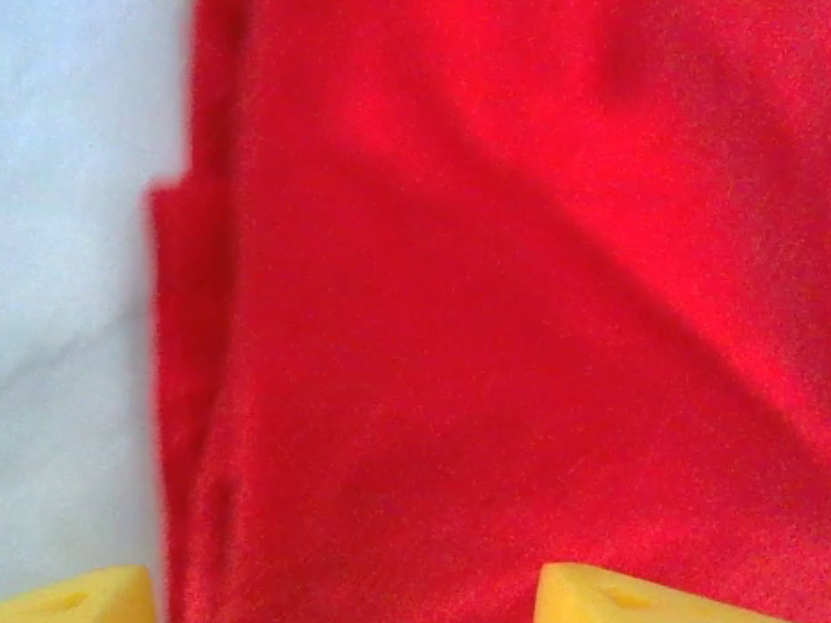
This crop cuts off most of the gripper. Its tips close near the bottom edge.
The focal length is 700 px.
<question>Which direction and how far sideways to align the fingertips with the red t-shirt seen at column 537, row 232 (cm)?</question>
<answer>Around 4.2cm to the right.</answer>
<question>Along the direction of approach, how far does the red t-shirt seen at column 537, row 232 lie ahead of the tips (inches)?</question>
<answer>3.0in more.</answer>
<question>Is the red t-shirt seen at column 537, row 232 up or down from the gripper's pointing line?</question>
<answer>Shift up.</answer>
